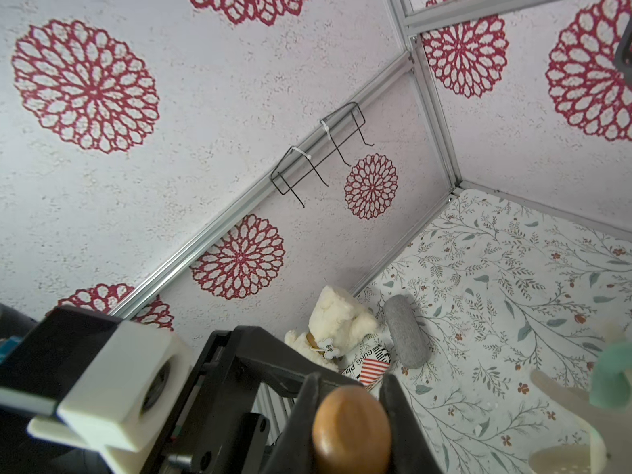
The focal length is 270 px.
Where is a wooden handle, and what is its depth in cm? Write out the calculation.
Position in the image: (350, 431)
Opposite edges: (312, 435), (390, 435)
Size in pixels = 390 - 312 = 78 px
Physical size ≈ 1.9 cm
Distance from the camera = focal length · physical size / size in pixels = 270 · 1.9 / 78 = 6.6 cm
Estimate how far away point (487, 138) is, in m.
0.665
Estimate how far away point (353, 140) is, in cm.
66.4
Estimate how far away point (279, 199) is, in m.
0.634
